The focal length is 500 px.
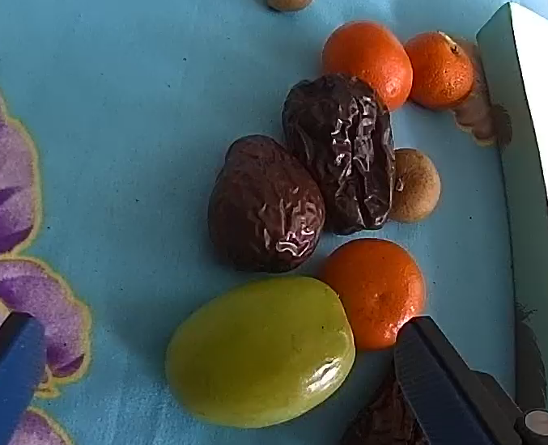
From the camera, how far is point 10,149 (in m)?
0.139

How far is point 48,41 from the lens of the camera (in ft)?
0.520

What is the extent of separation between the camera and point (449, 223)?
0.196m

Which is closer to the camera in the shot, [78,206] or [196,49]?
[78,206]

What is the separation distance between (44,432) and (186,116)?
114mm

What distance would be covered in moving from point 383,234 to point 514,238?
0.068 meters

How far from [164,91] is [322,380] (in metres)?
0.112

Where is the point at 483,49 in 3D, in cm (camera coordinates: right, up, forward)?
(11.6, 9.0, 24.1)

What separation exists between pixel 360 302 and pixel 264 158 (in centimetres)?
5.1

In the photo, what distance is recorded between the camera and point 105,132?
0.155m

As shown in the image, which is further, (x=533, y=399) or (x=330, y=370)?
(x=533, y=399)

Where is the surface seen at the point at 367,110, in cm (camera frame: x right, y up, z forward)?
(3.2, 3.7, 16.2)

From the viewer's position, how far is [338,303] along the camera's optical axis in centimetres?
13.2

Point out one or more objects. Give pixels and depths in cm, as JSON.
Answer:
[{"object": "blue flowered cloth", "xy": [129, 64], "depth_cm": 16.8}, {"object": "large green fruit", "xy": [260, 363], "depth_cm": 11.8}]

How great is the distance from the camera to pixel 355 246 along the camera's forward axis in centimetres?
15.3

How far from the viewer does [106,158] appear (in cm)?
15.2

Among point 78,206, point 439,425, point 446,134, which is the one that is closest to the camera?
point 439,425

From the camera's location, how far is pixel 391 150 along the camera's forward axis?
0.168 metres
